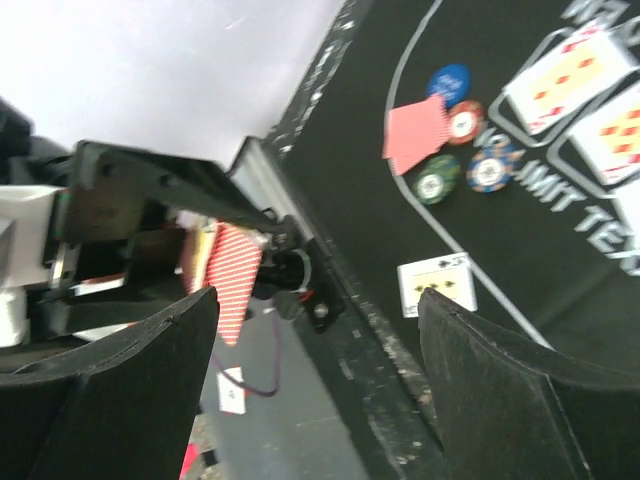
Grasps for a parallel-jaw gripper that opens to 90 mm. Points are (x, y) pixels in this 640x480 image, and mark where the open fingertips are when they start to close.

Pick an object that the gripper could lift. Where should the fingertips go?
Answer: [[421, 204], [463, 164]]

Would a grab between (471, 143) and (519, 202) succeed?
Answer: No

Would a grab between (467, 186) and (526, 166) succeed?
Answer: Yes

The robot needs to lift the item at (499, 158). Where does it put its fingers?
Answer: [[479, 201], [511, 139]]

